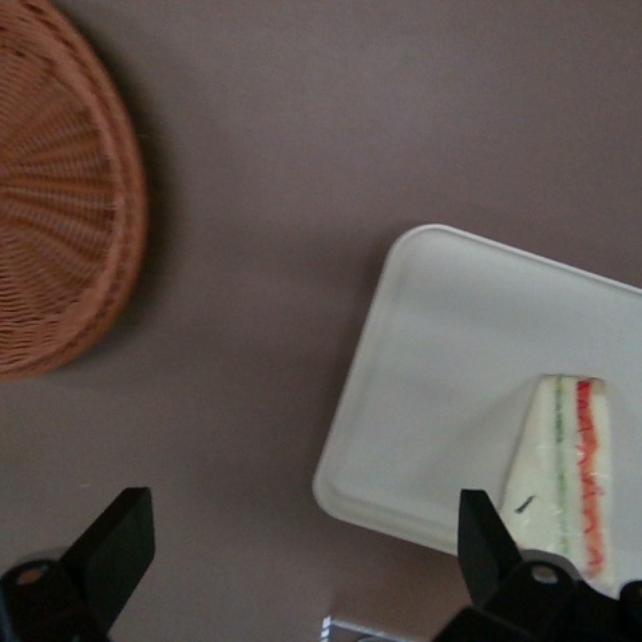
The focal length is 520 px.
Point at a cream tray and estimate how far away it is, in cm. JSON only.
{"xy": [452, 363], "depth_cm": 40.5}
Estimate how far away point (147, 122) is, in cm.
37.0
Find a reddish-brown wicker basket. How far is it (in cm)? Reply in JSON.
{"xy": [11, 187], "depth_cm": 38.3}
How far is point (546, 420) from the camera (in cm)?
40.1
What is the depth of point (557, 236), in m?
0.369
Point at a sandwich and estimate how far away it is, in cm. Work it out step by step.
Pixel: (566, 468)
Edge pixels: (552, 376), (558, 554)
Apparent span = sqrt((558 - 552)**2 + (554 - 376)**2) = 178 px
Physical span ~ 12.9 cm
Depth = focal length * physical span / apparent span = 520 * 12.9 / 178 = 37.7 cm
